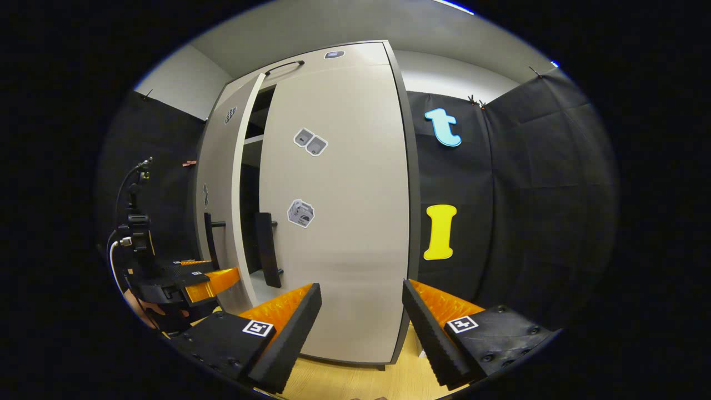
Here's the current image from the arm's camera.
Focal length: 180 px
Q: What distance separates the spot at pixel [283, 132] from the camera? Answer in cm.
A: 27.1 cm
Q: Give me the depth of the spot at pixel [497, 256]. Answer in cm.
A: 71.6 cm
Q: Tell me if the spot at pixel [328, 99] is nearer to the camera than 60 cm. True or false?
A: true
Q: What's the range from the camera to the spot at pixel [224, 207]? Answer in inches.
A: 8.0 in
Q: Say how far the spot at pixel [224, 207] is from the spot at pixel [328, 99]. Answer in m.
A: 0.262 m
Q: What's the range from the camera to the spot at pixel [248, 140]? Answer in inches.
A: 13.4 in
